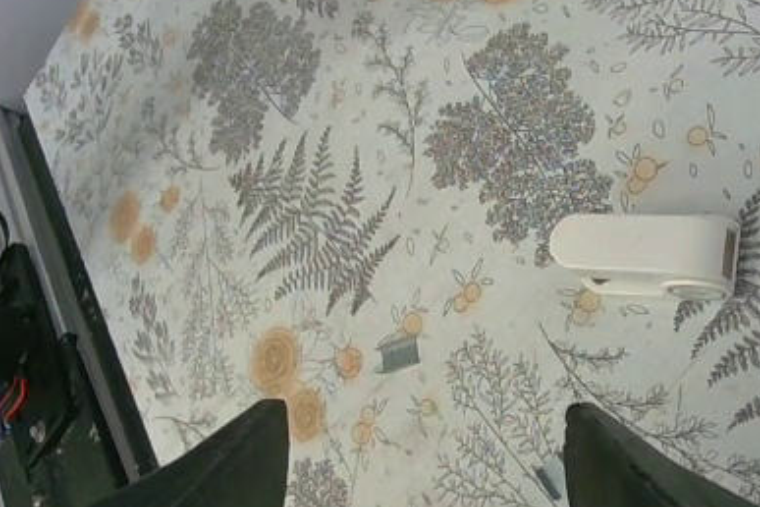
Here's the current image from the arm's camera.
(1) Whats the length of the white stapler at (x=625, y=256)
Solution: 6.5 centimeters.
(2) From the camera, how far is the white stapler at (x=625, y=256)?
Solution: 28.2 centimeters.
